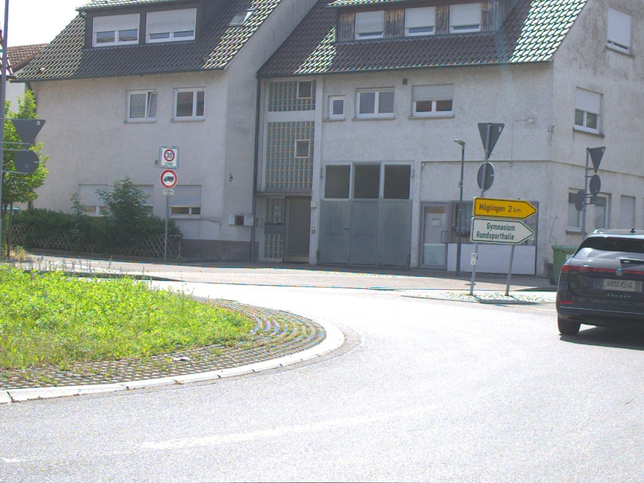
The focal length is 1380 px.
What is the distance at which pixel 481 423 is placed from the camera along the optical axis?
1002 centimetres

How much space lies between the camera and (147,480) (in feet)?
24.7

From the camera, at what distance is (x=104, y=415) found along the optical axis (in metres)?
9.55

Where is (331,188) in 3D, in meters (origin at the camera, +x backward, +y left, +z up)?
(-44.62, -0.30, 1.72)

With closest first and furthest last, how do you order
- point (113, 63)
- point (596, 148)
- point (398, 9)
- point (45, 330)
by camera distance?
point (45, 330) → point (596, 148) → point (398, 9) → point (113, 63)

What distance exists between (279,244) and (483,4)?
34.0 ft

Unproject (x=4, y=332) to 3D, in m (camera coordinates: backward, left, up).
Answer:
(-11.91, 2.75, -0.78)

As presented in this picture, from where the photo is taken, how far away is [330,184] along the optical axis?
44593 millimetres

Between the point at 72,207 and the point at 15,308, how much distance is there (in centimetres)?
3542

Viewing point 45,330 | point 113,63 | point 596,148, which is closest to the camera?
point 45,330

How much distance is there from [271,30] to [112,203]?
8.17 m

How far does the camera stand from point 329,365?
502 inches

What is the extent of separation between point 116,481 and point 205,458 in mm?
820

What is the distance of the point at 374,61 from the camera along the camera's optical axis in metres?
43.7

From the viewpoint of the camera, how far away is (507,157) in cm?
4078

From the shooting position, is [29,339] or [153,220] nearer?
[29,339]

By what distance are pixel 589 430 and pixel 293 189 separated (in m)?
35.7

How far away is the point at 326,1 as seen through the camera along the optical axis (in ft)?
158

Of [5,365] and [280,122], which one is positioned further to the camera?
[280,122]

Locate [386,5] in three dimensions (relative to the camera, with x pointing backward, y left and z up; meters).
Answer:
(-44.64, -2.08, 7.59)

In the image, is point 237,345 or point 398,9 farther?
point 398,9

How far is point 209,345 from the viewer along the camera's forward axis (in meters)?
13.2

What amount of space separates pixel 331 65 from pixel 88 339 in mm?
33122
